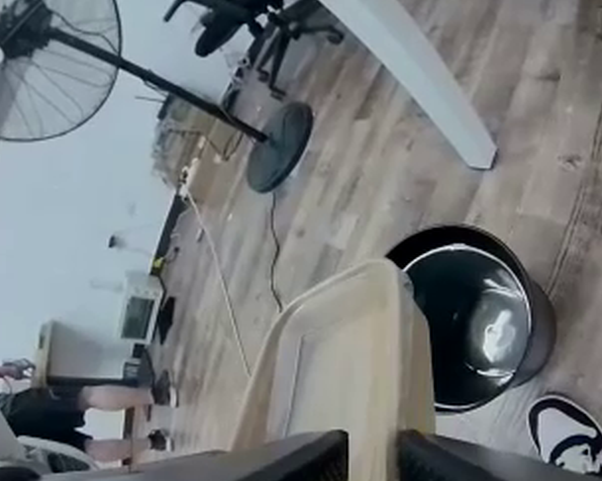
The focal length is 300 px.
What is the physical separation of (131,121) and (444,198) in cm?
228.1

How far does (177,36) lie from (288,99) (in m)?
1.309

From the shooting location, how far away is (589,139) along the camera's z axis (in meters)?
0.448

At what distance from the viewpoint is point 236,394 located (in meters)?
1.140

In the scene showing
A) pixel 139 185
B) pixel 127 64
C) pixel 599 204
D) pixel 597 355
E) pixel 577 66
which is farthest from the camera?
pixel 139 185

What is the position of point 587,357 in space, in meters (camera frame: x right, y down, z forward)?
(0.479, 0.187, 0.348)

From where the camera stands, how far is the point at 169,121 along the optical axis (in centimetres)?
205.3

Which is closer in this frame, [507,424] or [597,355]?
[597,355]

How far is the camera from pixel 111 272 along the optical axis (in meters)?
2.293

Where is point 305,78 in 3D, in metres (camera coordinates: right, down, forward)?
(0.002, -0.827, 1.510)

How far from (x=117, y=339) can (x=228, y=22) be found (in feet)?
7.838

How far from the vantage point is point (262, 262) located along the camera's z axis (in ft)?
4.037

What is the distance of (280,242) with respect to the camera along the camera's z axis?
116.4cm

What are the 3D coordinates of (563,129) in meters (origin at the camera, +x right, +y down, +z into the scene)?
(0.542, -0.264, 0.496)

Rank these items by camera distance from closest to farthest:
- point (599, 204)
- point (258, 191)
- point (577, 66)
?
point (599, 204) → point (577, 66) → point (258, 191)

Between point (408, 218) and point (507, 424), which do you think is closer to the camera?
point (507, 424)

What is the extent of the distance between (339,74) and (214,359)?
1.383m

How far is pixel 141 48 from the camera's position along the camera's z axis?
204.9 cm

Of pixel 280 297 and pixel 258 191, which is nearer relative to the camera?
pixel 280 297

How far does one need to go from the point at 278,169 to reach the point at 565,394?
122.9cm

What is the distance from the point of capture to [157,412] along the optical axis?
1.930m

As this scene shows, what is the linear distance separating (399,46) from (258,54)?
2473mm

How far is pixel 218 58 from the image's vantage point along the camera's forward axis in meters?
2.320
